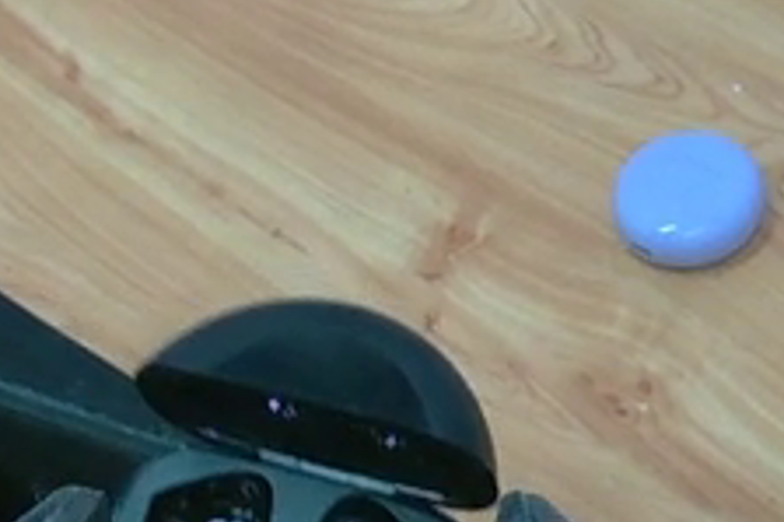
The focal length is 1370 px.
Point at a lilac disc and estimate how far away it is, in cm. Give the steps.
Location: (691, 187)
Edges: (614, 199), (764, 199)
Span in the image = 764 - 614 = 150 px
Actual span ≈ 4.8 cm
Depth = focal length * actual span / span in the image = 1370 * 4.8 / 150 = 43.8 cm
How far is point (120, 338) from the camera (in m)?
0.503
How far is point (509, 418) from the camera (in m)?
0.438
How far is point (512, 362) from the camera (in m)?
0.450
